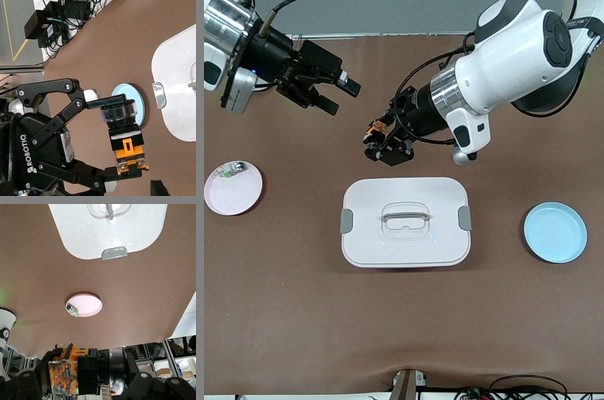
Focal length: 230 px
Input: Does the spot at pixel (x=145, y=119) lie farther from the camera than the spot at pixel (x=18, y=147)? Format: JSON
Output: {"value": true}
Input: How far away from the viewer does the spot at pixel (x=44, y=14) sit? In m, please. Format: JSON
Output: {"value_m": 1.245}
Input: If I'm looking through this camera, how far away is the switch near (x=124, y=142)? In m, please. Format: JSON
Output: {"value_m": 0.214}
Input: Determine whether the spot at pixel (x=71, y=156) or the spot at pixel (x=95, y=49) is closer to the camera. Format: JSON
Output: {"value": "spot at pixel (x=71, y=156)"}
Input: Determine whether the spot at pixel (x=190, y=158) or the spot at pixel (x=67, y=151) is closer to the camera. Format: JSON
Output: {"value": "spot at pixel (x=67, y=151)"}
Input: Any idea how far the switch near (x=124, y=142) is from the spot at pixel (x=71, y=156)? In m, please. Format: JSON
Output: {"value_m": 0.060}
